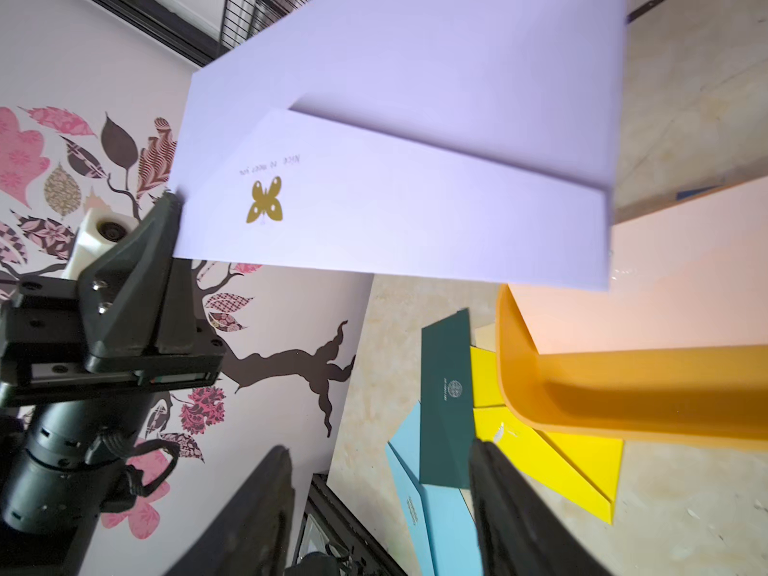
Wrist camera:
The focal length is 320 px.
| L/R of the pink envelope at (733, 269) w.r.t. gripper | right |
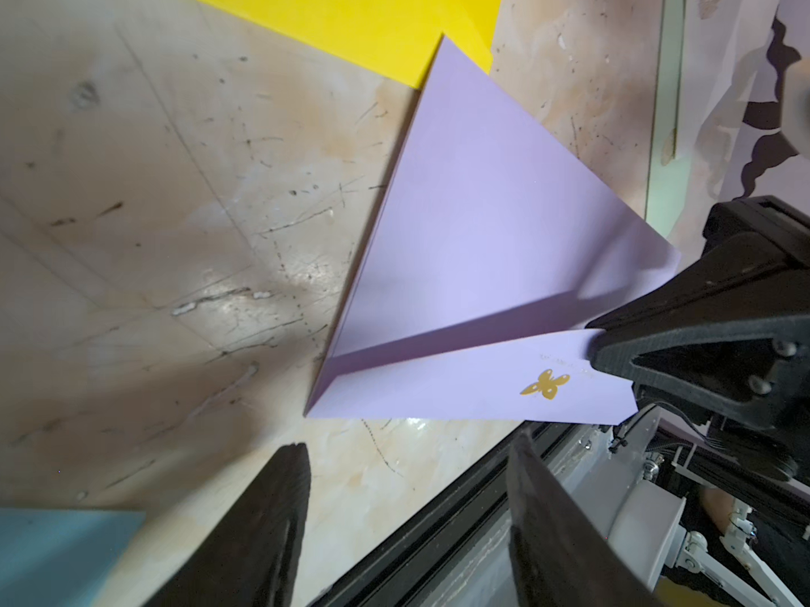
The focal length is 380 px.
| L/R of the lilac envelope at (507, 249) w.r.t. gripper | right |
